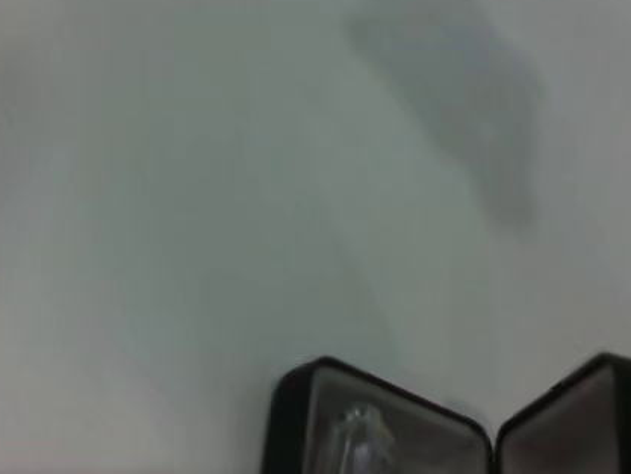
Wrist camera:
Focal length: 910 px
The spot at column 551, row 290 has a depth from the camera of 30.1 cm.
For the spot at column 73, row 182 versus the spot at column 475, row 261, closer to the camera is the spot at column 73, row 182.
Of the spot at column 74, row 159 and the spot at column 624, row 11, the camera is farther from the spot at column 624, row 11.
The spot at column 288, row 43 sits 25.8 cm from the camera.
